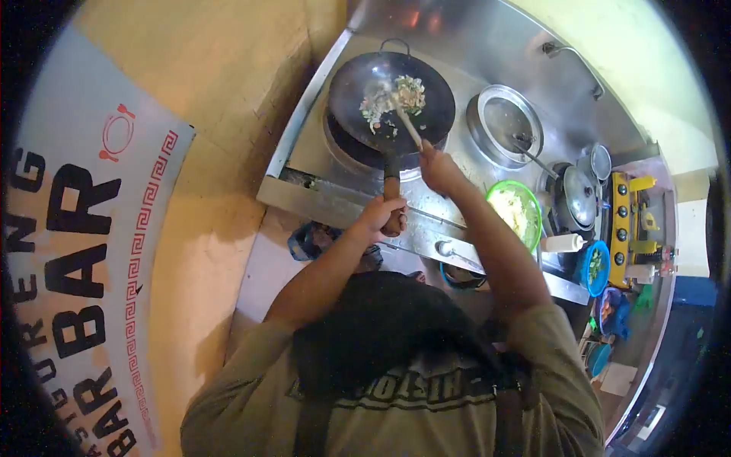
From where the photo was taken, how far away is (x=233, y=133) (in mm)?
708

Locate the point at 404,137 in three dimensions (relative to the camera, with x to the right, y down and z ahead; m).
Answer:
(0.114, -0.266, 0.655)

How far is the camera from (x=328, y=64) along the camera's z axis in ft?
2.156

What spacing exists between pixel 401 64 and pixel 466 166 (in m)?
0.390

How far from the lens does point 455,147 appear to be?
2.362 feet

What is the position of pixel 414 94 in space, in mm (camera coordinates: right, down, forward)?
(148, -407, 632)

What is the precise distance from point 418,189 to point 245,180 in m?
0.711

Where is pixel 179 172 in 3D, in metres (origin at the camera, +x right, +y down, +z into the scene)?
(-0.527, -0.154, 0.499)

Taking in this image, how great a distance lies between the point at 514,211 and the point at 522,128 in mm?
356

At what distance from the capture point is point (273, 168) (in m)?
0.627

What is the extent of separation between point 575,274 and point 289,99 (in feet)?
4.954

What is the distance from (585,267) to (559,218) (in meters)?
0.260

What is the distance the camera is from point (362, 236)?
0.454 meters

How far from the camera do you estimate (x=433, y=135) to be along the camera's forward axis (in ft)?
2.015

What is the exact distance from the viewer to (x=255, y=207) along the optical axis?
43.74 inches

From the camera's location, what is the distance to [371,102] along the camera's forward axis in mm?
640

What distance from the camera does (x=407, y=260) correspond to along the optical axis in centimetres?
141.6
